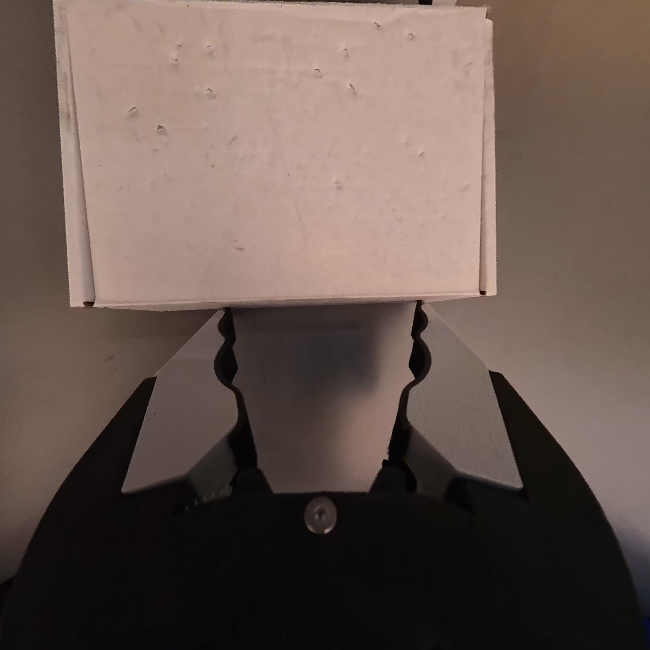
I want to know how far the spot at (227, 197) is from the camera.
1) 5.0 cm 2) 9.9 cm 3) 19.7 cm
2)
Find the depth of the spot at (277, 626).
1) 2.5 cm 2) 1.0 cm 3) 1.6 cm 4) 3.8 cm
4)
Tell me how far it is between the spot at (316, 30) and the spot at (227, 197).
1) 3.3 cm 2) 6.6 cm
2)
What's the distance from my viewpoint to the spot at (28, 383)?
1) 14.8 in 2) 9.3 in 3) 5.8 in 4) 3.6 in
3)
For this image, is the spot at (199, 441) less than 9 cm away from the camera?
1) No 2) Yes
2)
